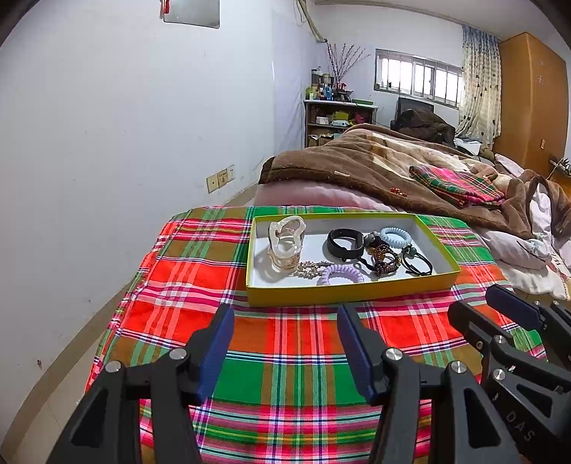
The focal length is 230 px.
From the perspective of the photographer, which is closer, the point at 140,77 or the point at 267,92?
the point at 140,77

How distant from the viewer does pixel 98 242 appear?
0.675m

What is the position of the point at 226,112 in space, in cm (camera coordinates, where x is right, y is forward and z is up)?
(-33.8, 118.7, 69.8)

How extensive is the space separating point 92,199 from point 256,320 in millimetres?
796

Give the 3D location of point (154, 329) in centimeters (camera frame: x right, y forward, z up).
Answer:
(-14.6, 21.2, -10.6)

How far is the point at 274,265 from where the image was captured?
0.303 meters

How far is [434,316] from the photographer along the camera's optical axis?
0.739ft

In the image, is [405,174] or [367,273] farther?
[405,174]

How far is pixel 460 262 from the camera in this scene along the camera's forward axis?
0.302 meters

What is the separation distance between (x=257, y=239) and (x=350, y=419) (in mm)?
280

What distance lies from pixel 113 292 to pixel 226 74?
1256 mm

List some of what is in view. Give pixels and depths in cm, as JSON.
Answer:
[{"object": "plaid cloth", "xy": [288, 350], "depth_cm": 20.5}, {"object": "small sparkly clip", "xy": [309, 268], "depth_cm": 30.0}, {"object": "yellow tray", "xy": [348, 291], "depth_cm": 24.0}]

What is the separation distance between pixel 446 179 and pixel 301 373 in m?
0.877

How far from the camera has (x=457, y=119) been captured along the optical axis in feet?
5.945

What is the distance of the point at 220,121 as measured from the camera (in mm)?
1168

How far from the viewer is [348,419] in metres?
0.142

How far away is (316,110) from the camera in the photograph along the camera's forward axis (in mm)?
2249
